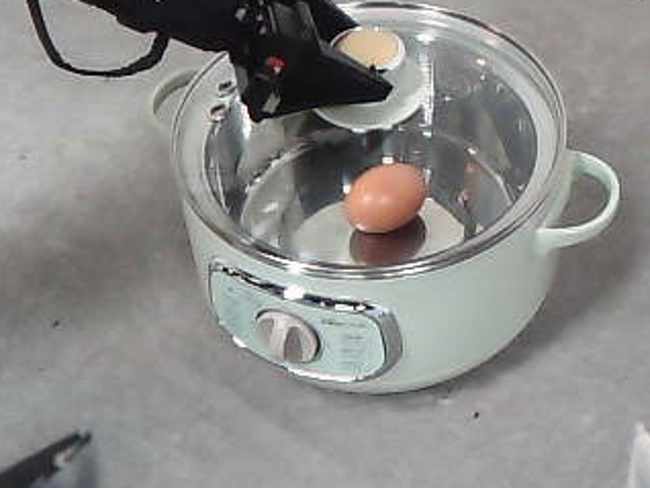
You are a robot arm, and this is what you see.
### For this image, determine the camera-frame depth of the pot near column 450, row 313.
515 mm

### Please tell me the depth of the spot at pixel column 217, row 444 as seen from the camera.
580 mm

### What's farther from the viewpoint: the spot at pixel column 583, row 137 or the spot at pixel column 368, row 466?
The spot at pixel column 583, row 137

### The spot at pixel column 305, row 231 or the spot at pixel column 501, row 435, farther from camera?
The spot at pixel column 305, row 231

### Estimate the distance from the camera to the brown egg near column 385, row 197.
593 mm

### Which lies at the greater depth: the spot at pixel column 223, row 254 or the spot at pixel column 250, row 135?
The spot at pixel column 250, row 135

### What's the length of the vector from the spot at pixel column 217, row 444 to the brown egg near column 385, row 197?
190 mm

